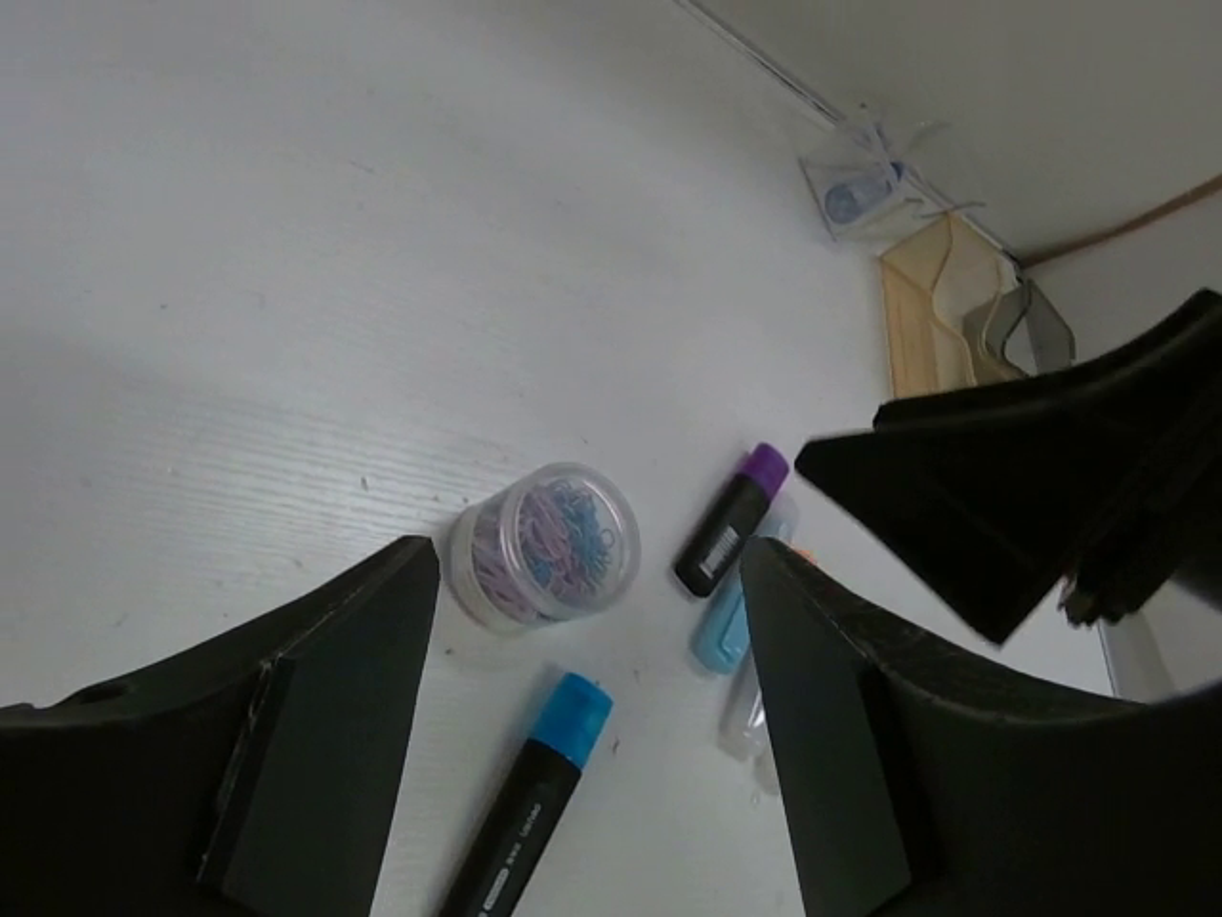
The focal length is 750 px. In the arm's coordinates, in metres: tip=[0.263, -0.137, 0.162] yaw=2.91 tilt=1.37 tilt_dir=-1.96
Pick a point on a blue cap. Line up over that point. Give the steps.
Blue cap: at (575, 715)
Spot straight below the gripper: (332, 662)
Gap right in the picture ≈ 0.094 m
Gap up in the picture ≈ -0.013 m
Picture right, in the arm's axes = (cos(yaw), sin(yaw)) = (cos(2.91), sin(2.91)) = (-0.973, 0.230)
Picture up, in the arm's axes = (-sin(yaw), cos(yaw)) = (-0.230, -0.973)
Move = gap right · picture right + gap up · picture up = 0.094 · (-0.973, 0.230) + (-0.013) · (-0.230, -0.973) = (-0.088, 0.034) m
Target = tip + move = (0.263, -0.137) + (-0.088, 0.034) = (0.175, -0.103) m
Distance to move = √((-0.088)² + 0.034²) = 0.094 m
Lined up before the move (within 0.02 m)? 0.094 ≥ 0.02, so no
